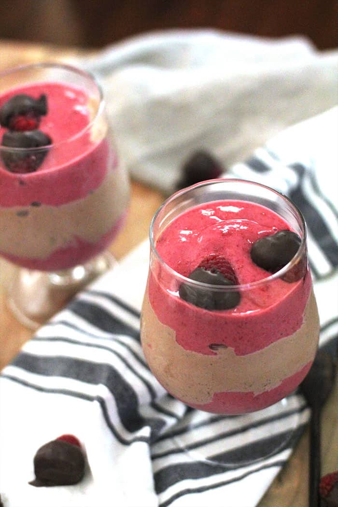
Question: How much is the width of the glass rim at (238, 285)? Answer in a sentence.
Answer: The physical width of the glass rim at (238, 285) comes out to 6.4 cm.

Question: Depth estimate for the glass base at (237, 435), please. Answer in a sentence.
Answer: Seen from the camera, the glass base at (237, 435) lies at a depth of 48.5 cm.

Question: wondering how long the glass base at (237, 435) is
Answer in a sentence.
Answer: The object referred to as the glass base at (237, 435) is roughly 7.2 cm long.

Question: Guess how far the glass rim at (238, 285) is from the lens. Answer in a sentence.
Answer: The glass rim at (238, 285) has a depth from the camera of 40.2 cm.

